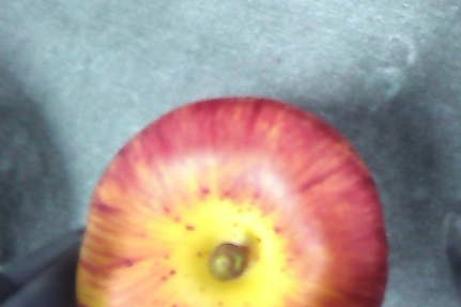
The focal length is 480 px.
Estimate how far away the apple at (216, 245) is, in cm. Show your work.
Real span ≈ 6.2 cm
Endpoints: (81, 245), (387, 245)
Apparent span = 387 − 81 = 306 px
Depth = focal length × real span ÷ apparent span = 480 × 6.2 ÷ 306 = 9.7 cm
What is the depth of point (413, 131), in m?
0.156
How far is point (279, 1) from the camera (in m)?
0.171
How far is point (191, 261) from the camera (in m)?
0.094
